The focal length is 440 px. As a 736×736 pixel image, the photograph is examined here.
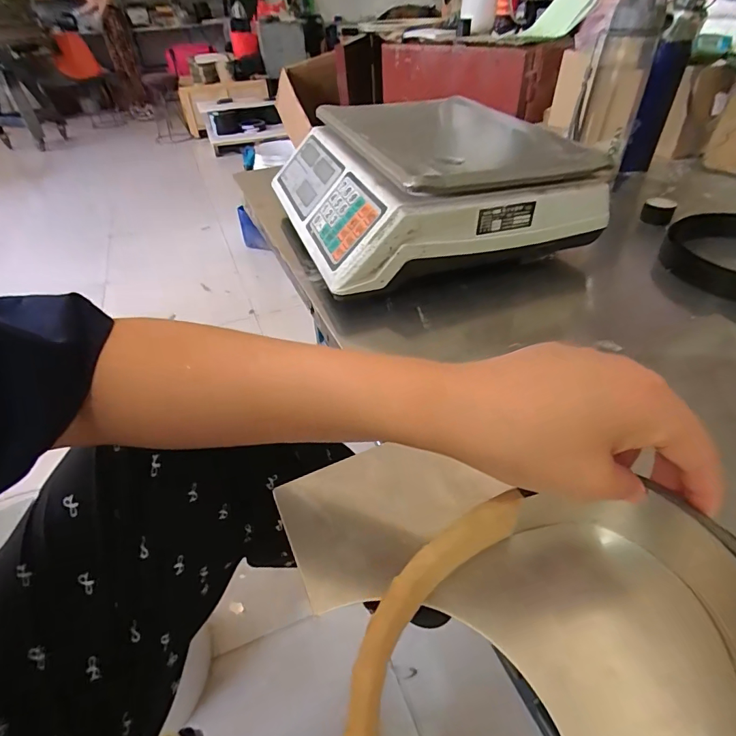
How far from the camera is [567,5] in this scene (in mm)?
947

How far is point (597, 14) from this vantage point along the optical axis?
0.899 meters

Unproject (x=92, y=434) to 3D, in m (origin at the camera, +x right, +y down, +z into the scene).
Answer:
(-0.162, 0.039, 0.257)

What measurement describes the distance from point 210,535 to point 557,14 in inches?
48.35

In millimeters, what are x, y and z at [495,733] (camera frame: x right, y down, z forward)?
(217, 624, 748)

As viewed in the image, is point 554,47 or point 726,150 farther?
point 554,47

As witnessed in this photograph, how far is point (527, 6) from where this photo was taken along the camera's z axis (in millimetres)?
1130

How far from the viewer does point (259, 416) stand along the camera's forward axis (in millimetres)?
233

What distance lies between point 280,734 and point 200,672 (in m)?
0.192

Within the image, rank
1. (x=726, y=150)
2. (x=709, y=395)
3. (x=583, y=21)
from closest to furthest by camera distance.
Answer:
(x=709, y=395) < (x=726, y=150) < (x=583, y=21)

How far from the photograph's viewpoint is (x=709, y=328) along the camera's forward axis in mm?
392

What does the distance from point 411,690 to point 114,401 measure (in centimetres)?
85.6

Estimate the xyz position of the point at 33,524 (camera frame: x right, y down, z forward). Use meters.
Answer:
(-0.253, 0.118, 0.331)

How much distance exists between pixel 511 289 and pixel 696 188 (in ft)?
1.509

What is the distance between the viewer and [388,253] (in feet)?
1.383

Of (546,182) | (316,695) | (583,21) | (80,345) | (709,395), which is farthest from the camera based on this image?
(583,21)

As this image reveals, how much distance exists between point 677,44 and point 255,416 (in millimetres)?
805

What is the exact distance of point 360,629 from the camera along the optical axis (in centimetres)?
89.3

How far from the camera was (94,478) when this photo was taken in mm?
334

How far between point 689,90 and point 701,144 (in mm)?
101

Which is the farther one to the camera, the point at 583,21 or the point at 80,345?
the point at 583,21

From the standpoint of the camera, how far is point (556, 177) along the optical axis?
16.80 inches

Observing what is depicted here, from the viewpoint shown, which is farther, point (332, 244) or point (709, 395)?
point (332, 244)
